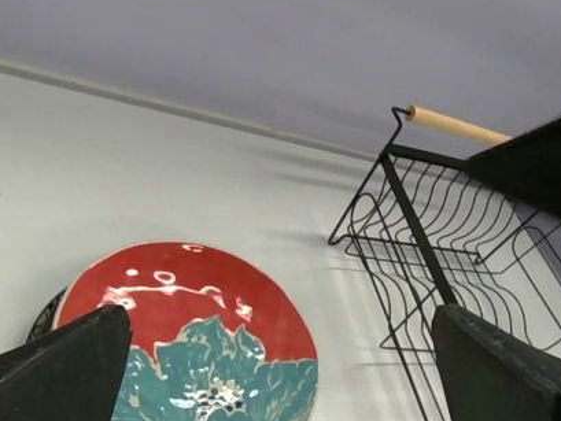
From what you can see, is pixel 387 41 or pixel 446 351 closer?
pixel 446 351

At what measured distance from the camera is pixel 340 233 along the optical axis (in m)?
0.709

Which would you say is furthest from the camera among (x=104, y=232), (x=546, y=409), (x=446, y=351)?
(x=104, y=232)

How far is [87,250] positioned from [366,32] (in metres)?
0.481

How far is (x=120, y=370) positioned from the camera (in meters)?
0.139

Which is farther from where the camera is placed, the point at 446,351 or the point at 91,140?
the point at 91,140

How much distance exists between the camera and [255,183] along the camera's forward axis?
706mm

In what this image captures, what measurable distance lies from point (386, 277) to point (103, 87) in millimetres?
443

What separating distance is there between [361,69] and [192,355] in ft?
1.698

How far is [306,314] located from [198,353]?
0.162m

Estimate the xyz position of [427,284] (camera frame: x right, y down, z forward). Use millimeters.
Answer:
(199, 101, 715)

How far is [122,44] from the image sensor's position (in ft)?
2.283

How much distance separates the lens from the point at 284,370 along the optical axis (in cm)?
44.7

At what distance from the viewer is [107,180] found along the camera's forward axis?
1.940 feet

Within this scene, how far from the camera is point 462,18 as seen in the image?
2.533ft

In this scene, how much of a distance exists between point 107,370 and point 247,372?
328 millimetres

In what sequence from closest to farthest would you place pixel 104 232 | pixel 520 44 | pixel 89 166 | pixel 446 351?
pixel 446 351 < pixel 104 232 < pixel 89 166 < pixel 520 44

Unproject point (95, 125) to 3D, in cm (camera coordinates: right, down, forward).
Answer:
(-21.8, -9.9, 64.9)

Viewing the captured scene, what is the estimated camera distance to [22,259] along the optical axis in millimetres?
473

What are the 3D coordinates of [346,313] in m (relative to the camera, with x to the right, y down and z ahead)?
(0.076, 0.118, 0.605)

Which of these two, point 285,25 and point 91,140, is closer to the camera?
point 91,140

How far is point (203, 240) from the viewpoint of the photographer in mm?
588

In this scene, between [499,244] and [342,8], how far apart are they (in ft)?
1.386
